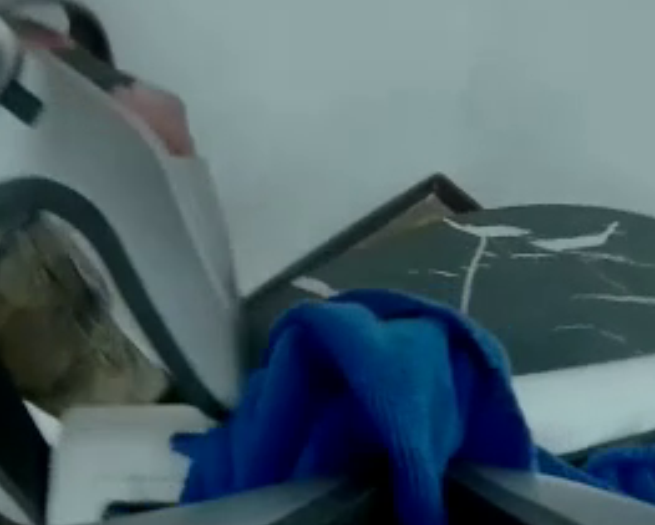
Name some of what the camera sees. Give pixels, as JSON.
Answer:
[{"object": "blue cloth", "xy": [382, 386]}]

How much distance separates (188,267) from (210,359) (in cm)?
2.7

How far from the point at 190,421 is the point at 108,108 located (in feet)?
0.365

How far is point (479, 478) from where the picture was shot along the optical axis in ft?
0.273

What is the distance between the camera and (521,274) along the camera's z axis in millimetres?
237

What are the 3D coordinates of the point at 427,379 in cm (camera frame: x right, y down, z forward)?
(2.8, 3.4, 10.2)

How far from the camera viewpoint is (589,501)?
6.1 cm

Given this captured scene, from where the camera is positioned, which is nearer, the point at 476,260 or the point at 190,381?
the point at 190,381

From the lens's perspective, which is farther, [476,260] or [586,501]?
[476,260]

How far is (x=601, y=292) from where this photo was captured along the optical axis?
0.735ft

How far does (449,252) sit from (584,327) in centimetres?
10.8

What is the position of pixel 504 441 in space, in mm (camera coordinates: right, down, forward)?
(49, 53, 94)

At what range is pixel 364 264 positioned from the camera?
0.252 meters

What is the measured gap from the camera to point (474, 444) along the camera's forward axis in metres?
0.097

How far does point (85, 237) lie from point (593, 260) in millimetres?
300

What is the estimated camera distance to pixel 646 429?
10.6cm

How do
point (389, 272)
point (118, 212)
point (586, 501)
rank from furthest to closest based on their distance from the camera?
1. point (389, 272)
2. point (118, 212)
3. point (586, 501)

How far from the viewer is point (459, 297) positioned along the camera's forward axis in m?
0.232
